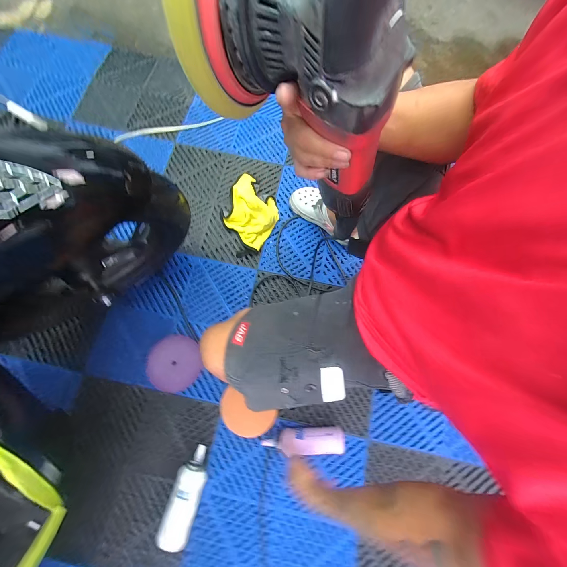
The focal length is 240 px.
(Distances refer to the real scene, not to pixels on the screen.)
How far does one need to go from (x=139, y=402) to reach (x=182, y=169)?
2.499ft

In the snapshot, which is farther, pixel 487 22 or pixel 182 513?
pixel 487 22

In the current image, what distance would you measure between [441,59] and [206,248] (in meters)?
1.317

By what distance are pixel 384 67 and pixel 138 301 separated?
0.786 m

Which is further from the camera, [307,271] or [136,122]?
[136,122]

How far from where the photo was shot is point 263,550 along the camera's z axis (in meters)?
0.606

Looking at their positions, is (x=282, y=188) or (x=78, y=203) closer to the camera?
(x=78, y=203)

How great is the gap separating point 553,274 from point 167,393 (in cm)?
78.3

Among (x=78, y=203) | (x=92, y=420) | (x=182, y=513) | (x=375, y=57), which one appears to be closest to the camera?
(x=375, y=57)

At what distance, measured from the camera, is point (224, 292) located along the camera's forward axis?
0.758 meters

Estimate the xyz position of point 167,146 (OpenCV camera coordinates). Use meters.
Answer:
(-0.424, -0.499, 0.869)

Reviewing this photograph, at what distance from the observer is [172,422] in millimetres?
664

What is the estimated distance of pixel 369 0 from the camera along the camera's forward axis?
0.140m

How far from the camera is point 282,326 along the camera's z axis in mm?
423

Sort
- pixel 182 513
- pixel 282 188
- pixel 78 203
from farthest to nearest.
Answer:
pixel 282 188 > pixel 182 513 > pixel 78 203

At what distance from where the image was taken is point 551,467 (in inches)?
4.84

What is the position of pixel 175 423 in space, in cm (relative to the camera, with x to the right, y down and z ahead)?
(-30.2, 38.9, 66.4)

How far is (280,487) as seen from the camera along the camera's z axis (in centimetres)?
63.0

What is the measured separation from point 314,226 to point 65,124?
3.320ft

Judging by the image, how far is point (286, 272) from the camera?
2.552 ft

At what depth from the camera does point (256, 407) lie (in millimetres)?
416

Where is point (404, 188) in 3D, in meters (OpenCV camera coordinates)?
(0.207, -0.162, 0.408)

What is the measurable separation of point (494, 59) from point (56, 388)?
2060 mm
